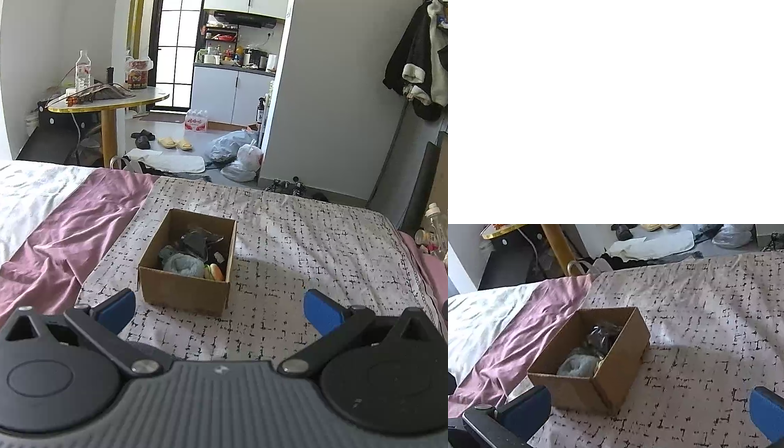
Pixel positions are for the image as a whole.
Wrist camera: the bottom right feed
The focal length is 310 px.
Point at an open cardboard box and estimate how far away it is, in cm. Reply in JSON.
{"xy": [578, 386], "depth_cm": 46.4}
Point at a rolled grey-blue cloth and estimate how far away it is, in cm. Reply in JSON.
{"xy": [575, 366], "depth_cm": 53.6}
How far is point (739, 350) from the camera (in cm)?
53.6
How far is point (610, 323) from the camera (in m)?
0.626
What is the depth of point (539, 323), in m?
0.858
